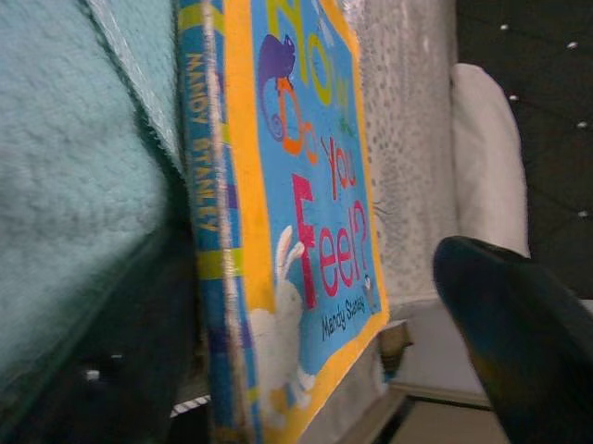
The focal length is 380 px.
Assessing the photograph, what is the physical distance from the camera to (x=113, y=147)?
0.08 m

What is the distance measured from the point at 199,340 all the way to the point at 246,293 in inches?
0.57

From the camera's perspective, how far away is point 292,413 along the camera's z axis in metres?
0.10

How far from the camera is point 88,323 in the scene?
0.06 metres

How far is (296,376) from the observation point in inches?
4.25

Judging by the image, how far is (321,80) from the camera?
0.17 m

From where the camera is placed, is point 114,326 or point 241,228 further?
point 241,228

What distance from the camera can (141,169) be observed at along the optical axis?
90 millimetres

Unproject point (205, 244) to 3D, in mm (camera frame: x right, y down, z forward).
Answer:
(-21, 5, 84)

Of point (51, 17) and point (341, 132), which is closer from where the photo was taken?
point (51, 17)

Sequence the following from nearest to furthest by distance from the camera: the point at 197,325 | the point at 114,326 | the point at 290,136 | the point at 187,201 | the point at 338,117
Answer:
the point at 114,326 → the point at 197,325 → the point at 187,201 → the point at 290,136 → the point at 338,117

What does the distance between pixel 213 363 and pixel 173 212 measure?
0.04 m

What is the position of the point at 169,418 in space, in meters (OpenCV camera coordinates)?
(-0.024, 0.037, 0.070)

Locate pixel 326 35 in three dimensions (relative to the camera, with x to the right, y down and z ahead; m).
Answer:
(0.013, -0.093, 0.189)

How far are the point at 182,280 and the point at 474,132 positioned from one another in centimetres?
91.4

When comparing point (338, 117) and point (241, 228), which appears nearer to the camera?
point (241, 228)

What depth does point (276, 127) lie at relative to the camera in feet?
0.39

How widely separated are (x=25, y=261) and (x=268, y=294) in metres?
0.05

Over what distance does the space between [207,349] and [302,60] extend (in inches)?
4.56

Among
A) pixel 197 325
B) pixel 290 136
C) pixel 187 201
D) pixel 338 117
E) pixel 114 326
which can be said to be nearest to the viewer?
pixel 114 326

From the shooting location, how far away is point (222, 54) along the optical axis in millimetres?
91

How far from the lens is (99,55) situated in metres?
0.08

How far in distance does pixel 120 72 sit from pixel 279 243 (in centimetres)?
5.9
